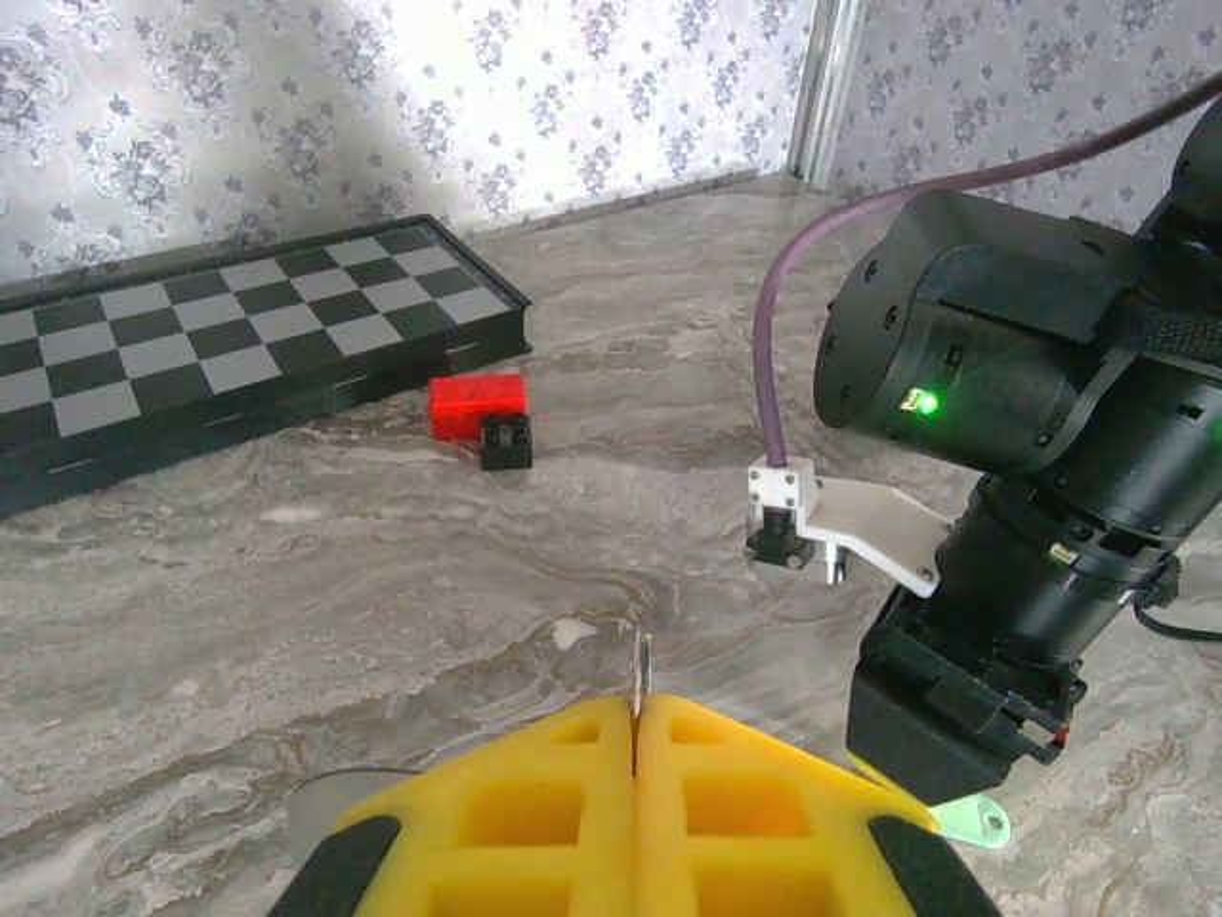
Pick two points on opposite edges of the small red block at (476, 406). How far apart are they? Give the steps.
True size ≈ 6.0 cm
Edges: (429, 409), (526, 403)
Size in the image = √((526 - 429)² + (409 - 403)²) = 97 px
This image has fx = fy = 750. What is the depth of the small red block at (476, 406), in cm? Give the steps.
Depth = focal length · true size / size in the image = 750 · 6.0 / 97 = 46.4 cm
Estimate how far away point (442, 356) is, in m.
0.519
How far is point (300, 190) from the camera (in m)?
0.613
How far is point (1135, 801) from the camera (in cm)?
32.5
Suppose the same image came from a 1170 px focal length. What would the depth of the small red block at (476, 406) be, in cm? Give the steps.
Depth = focal length · true size / size in the image = 1170 · 6.0 / 97 = 72.4 cm
